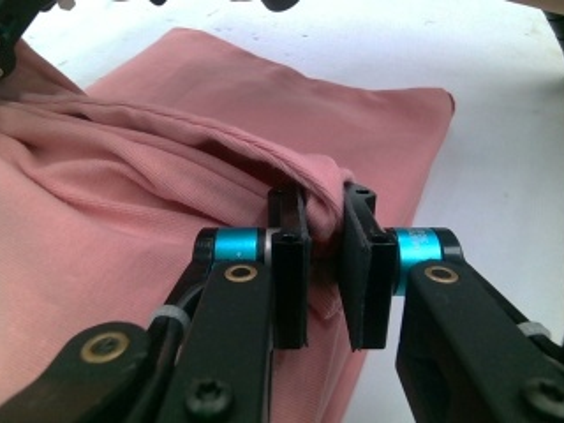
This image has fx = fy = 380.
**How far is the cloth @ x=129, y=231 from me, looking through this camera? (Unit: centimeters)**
about 12.6 cm

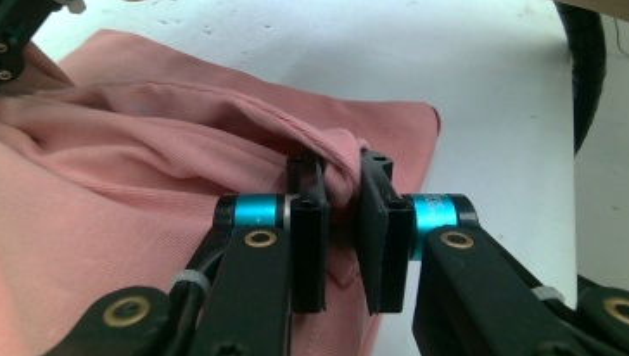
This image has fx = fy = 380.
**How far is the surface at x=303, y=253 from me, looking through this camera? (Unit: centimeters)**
about 8.1 cm

